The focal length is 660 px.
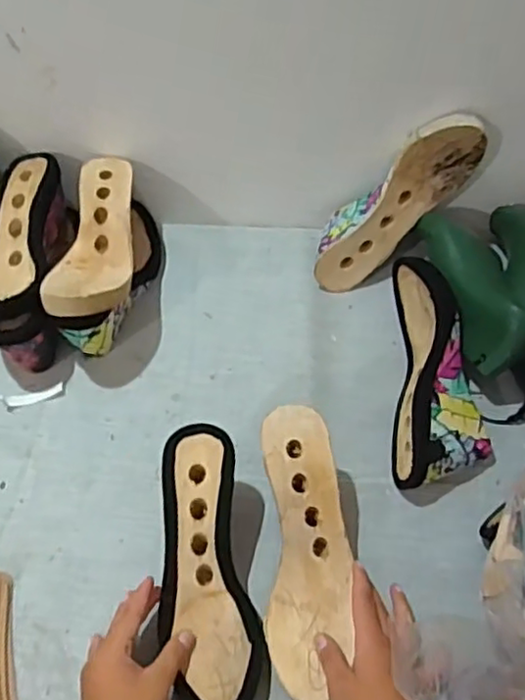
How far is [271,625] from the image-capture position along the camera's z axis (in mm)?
550

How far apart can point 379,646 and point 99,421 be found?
359 mm

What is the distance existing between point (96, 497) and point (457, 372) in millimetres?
378

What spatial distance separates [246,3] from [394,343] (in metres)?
0.377

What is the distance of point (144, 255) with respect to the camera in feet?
2.571

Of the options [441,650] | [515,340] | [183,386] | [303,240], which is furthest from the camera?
[303,240]

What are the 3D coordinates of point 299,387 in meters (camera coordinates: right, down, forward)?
(0.039, 0.040, 0.693)

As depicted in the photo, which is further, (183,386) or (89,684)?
(183,386)

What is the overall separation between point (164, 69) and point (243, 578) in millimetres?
504

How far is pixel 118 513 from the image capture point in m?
0.634

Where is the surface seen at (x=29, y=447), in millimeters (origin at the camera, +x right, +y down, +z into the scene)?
(-236, 99, 673)

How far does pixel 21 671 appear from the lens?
54.9 centimetres

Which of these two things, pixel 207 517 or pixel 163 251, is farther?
pixel 163 251

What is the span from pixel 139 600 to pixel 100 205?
0.416 metres

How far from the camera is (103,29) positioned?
641 millimetres

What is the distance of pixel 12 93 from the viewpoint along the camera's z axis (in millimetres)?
715

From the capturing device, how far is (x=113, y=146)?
0.755 m

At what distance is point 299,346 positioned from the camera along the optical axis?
0.727 meters

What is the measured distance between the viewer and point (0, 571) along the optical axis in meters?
0.588

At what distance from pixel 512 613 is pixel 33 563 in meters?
0.416

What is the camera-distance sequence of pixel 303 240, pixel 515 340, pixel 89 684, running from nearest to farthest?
pixel 89 684 < pixel 515 340 < pixel 303 240

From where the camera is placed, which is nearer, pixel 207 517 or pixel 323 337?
pixel 207 517

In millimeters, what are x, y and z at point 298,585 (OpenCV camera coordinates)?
(31, 204, 561)
